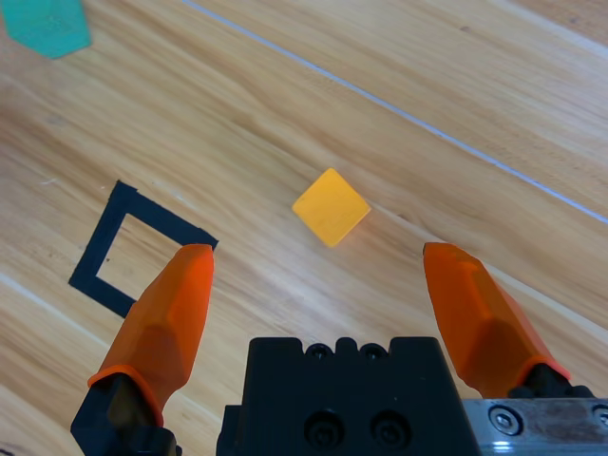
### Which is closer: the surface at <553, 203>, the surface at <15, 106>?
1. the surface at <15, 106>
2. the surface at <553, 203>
2.

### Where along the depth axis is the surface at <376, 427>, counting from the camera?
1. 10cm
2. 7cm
2.

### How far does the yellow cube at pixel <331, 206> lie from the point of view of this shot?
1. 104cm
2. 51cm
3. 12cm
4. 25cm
4.

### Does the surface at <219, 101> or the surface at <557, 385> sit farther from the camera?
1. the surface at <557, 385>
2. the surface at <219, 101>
2.

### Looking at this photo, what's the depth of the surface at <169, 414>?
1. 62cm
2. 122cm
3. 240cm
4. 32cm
4.

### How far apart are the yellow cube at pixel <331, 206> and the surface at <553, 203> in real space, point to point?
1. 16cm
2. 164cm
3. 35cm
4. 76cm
1.

